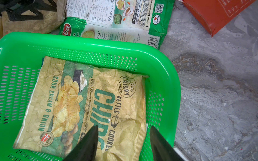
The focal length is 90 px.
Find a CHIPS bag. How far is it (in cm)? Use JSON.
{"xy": [69, 104], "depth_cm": 21.5}
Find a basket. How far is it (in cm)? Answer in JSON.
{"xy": [97, 43], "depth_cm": 14.3}
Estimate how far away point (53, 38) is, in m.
0.159
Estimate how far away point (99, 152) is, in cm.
18.1
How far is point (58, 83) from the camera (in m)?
0.221
